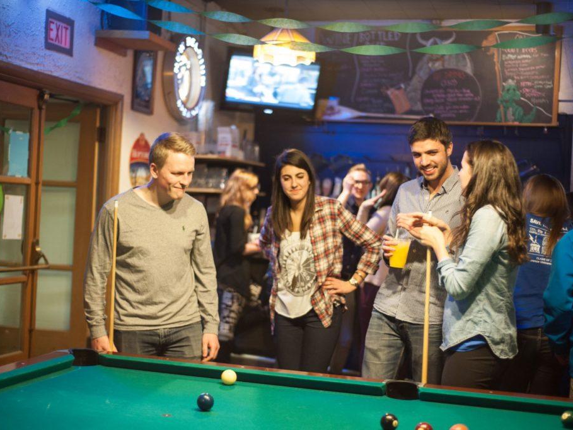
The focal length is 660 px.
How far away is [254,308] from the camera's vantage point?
5693 millimetres

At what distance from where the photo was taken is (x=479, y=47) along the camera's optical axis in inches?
141

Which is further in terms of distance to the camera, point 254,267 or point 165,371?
point 254,267

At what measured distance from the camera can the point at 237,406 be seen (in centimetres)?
207

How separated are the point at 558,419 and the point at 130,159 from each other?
4358 mm

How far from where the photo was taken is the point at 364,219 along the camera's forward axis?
5.00 m

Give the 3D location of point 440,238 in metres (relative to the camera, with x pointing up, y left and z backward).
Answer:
(-0.10, -0.64, -2.74)

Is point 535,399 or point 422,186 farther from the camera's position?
point 422,186

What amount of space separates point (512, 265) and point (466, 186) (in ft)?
1.23

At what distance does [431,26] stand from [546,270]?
146 centimetres

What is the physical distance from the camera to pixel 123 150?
554cm

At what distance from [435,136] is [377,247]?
82 centimetres

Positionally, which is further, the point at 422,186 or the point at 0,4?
the point at 0,4

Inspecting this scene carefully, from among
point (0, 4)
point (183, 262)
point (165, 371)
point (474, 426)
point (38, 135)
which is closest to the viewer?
point (474, 426)

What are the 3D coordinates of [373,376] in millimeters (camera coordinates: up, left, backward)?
(-728, -393, -2967)

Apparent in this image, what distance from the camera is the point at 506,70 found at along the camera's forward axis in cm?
680

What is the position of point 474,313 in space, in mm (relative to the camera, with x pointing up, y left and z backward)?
(-393, -752, -2622)

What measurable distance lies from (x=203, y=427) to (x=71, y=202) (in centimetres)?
406

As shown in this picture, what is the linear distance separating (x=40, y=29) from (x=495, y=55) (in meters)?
4.60

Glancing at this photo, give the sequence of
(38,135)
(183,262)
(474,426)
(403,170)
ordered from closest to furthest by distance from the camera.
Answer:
(474,426)
(183,262)
(38,135)
(403,170)

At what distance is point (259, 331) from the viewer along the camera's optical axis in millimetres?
5787

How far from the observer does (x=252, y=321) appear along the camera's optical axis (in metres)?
5.73

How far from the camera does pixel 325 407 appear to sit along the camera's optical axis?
211cm
